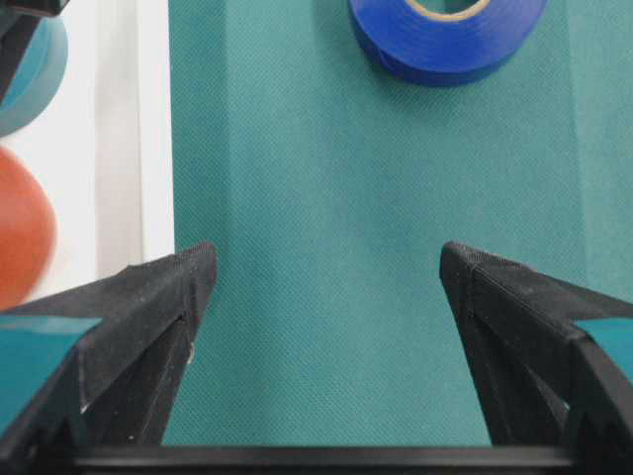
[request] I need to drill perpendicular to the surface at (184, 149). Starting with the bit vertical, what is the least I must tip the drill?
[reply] About 0°.
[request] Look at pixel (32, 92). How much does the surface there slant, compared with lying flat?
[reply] About 83°.
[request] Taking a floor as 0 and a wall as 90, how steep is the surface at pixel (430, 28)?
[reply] About 2°.
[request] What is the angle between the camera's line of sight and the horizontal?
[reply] About 83°.
